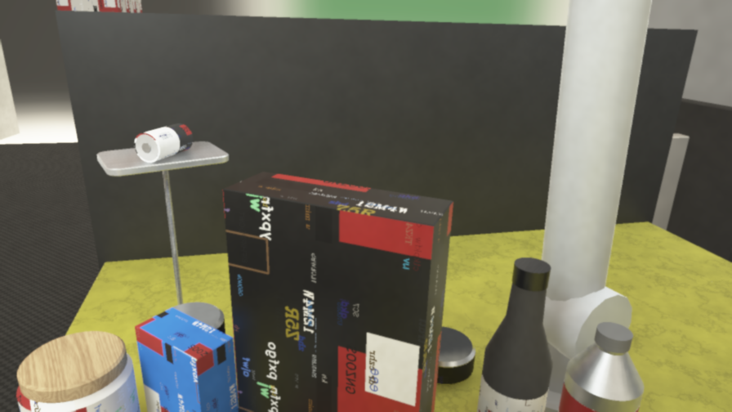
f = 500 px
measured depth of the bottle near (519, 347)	17.0 inches.
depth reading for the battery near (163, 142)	21.8 inches.
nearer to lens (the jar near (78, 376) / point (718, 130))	The jar near (78, 376).
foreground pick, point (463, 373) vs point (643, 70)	Point (463, 373).
